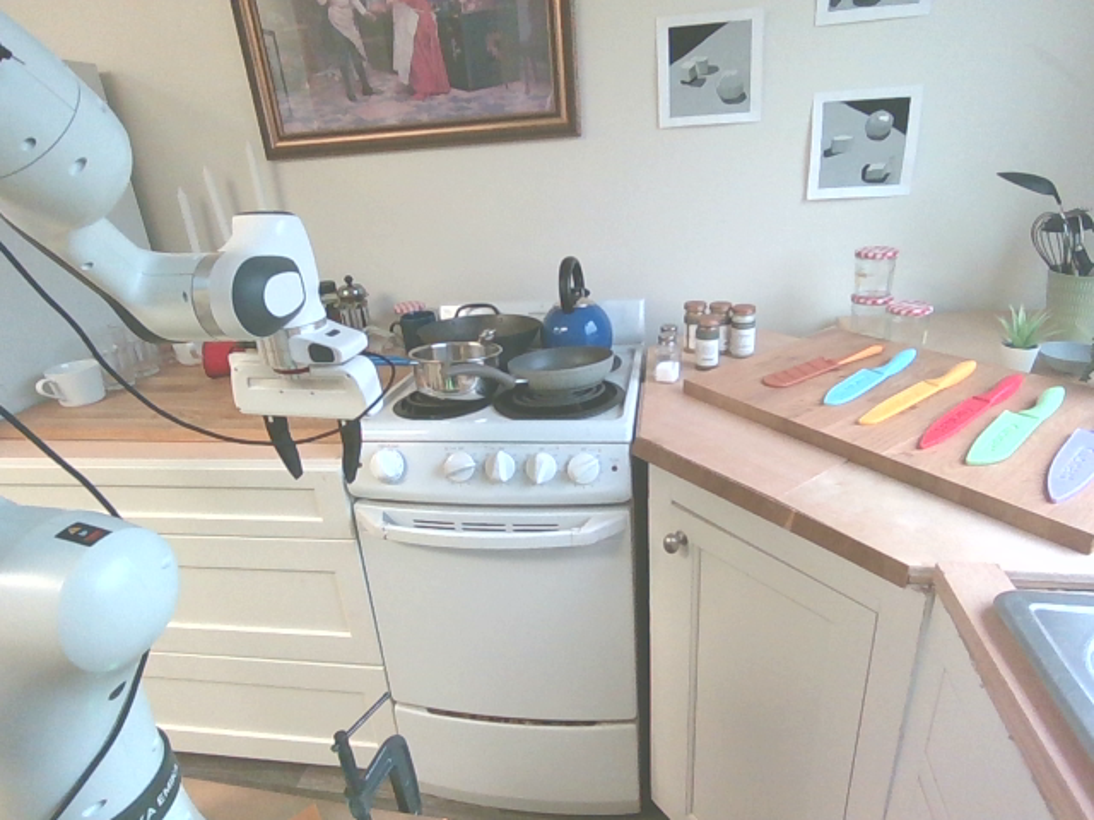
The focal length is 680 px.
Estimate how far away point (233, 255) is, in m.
0.70
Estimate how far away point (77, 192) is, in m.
0.50
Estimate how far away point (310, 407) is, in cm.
85.0
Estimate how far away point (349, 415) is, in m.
0.84
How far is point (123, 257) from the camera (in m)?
0.67
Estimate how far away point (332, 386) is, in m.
0.83
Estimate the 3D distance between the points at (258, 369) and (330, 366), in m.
0.11
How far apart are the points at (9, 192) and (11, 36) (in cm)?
10.3
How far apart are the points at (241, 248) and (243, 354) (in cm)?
19.8
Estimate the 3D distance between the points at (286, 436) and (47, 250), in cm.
35.6
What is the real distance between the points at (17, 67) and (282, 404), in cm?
47.8
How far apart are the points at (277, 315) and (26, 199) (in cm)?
25.2
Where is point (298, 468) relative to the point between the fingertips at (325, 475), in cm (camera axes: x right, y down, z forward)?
-3.9, -0.9, 0.6
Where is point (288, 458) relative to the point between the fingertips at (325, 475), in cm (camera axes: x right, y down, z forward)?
-4.8, -2.4, -0.8
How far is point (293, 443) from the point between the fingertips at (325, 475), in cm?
6.1
